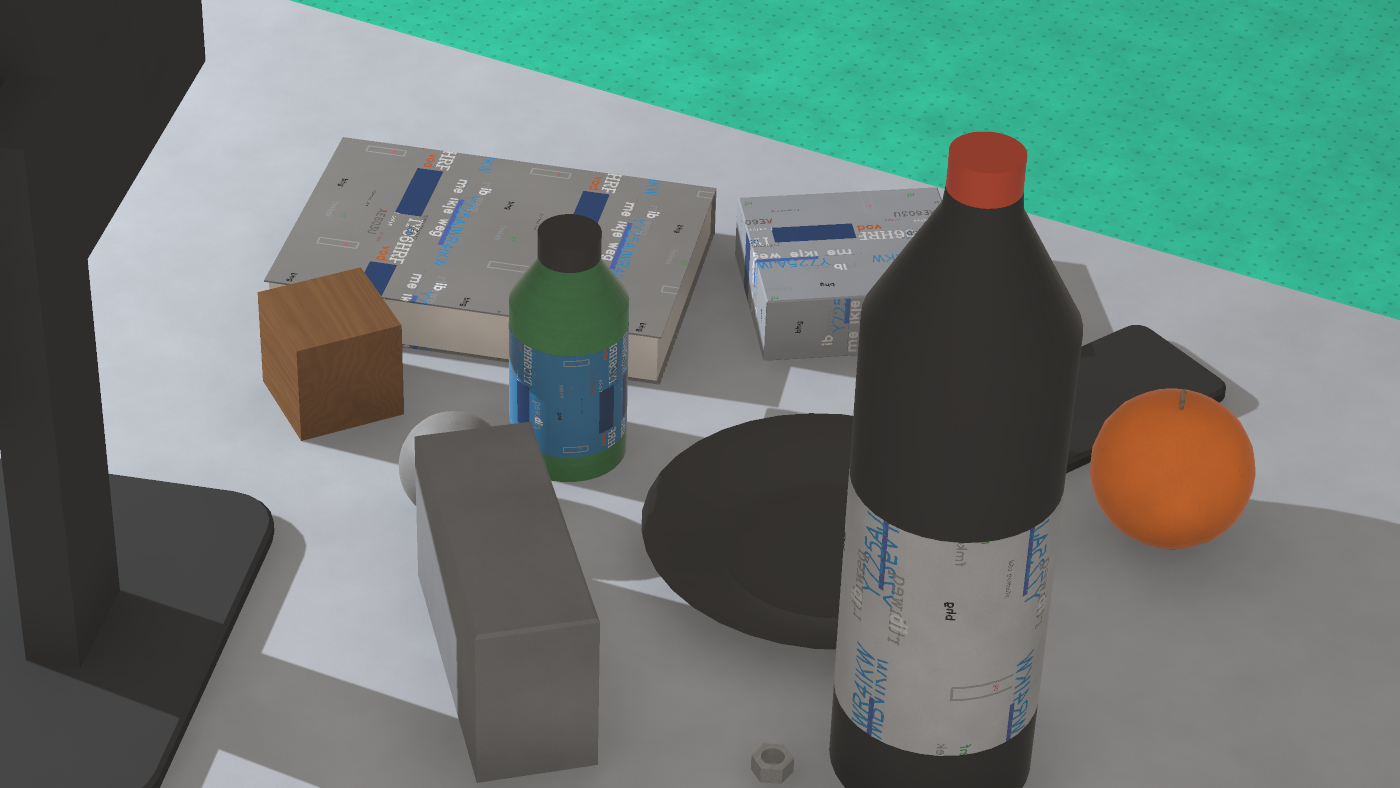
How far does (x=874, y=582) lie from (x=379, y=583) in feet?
0.927

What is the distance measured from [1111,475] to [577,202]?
0.353 m

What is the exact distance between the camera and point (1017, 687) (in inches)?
54.18

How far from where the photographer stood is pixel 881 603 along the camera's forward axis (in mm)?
1348

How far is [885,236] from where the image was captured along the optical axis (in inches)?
66.96

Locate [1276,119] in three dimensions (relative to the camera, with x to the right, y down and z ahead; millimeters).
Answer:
(643, -306, 3681)

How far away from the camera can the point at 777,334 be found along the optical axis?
1663mm

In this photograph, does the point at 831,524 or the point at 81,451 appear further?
the point at 831,524

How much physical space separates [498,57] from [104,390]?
2.137m

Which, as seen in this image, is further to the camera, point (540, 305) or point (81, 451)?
point (540, 305)

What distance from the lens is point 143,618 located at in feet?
4.868

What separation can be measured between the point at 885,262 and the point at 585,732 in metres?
0.369

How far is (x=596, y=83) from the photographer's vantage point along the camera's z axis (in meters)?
3.699

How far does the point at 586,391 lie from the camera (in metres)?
1.558

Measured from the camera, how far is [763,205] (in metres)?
1.721

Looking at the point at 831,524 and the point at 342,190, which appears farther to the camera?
the point at 342,190

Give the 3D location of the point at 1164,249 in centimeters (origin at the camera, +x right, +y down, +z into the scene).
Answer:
(48.8, -15.2, 346.6)
